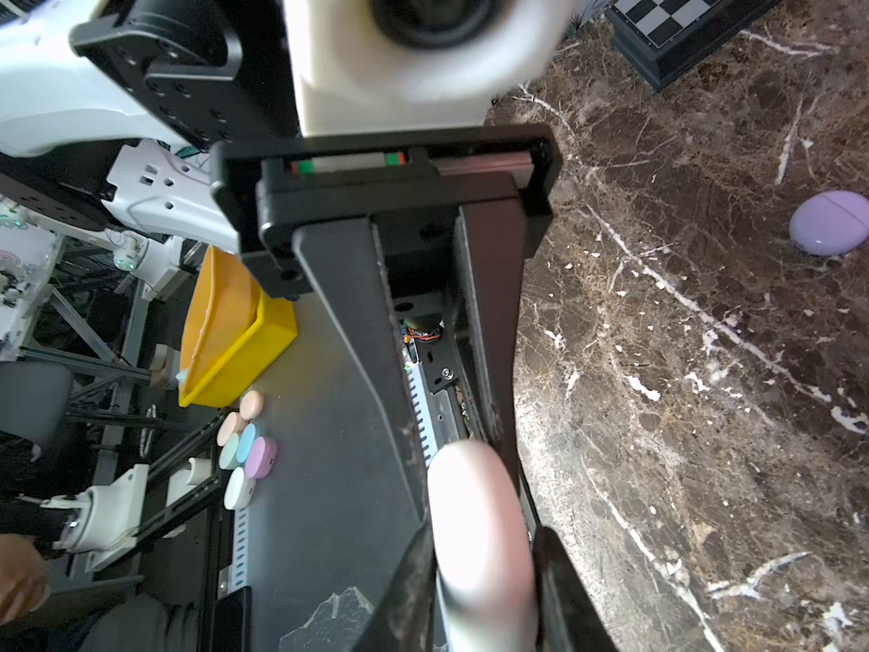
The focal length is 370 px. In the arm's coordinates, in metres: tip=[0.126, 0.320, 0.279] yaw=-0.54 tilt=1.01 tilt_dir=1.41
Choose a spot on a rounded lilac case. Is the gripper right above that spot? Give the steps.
Rounded lilac case: at (833, 229)
Spot straight below the gripper: (641, 526)
Offset right in the image ≈ 0.181 m
Offset up in the image ≈ 0.195 m
Image right, in the arm's axes = (cos(yaw), sin(yaw)) = (cos(-0.54), sin(-0.54)) = (0.858, -0.514)
Image up, in the arm's axes = (-sin(yaw), cos(yaw)) = (0.514, 0.858)
Move = offset right × image right + offset up × image up = 0.181 × (0.858, -0.514) + 0.195 × (0.514, 0.858) = (0.256, 0.074) m
New position = tip + move = (0.126, 0.320) + (0.256, 0.074) = (0.382, 0.394) m
Distance to move = √(0.256² + 0.074²) = 0.266 m
Lined up (within 0.02 m)? 0.266 ≥ 0.02, so no
